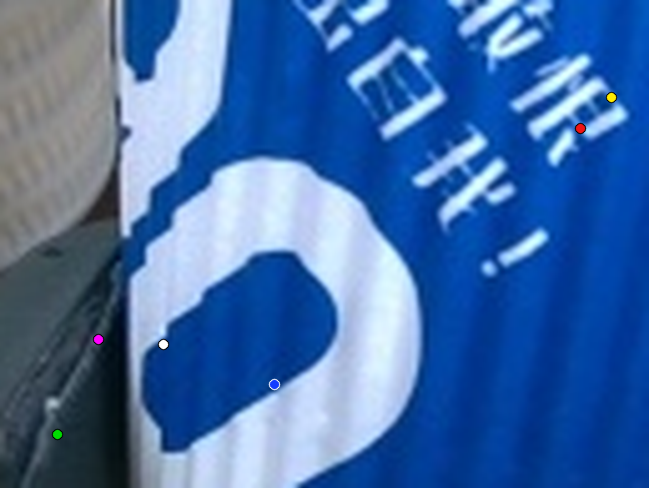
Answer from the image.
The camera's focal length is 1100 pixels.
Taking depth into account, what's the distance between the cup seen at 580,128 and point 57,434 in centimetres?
roughly 4.0 centimeters

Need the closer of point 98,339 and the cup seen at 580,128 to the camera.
The cup seen at 580,128 is closer.

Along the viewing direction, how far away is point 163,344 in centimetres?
Its depth is about 7.2 centimeters.

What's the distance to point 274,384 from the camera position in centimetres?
6.6 centimeters from the camera.

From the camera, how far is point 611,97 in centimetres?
Approximately 5.5 centimeters.

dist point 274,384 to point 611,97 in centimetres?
approx 2.6 centimeters

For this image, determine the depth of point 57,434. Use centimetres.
The camera is 7.4 centimeters from point 57,434.

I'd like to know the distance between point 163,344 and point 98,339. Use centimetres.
I get 1.1 centimeters.

